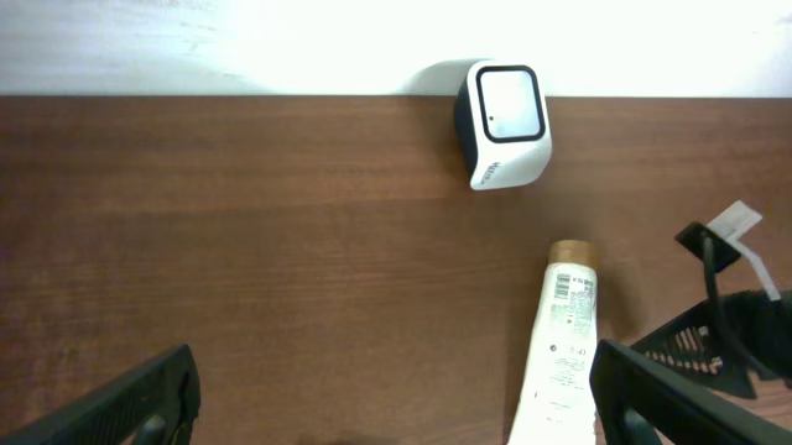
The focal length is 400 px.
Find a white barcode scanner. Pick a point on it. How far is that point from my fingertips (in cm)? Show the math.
Where the fingertips would meet: at (394, 366), depth: about 9.5 cm
White barcode scanner: at (501, 124), depth: about 44.1 cm
Ahead = object depth - fingertip depth = 44.1 - 9.5 = 34.6 cm
Right of the fingertips: about 11.4 cm
Down from the fingertips: about -14.3 cm
Total distance = sqrt(ahead^2 + right^2 + down^2) = sqrt(34.6^2 + 11.4^2 + (-14.3)^2) = 39.1 cm
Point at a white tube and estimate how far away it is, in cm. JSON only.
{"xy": [553, 419], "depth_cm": 35.6}
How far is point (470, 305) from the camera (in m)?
0.423
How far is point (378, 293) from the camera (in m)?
0.413
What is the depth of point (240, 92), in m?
0.488
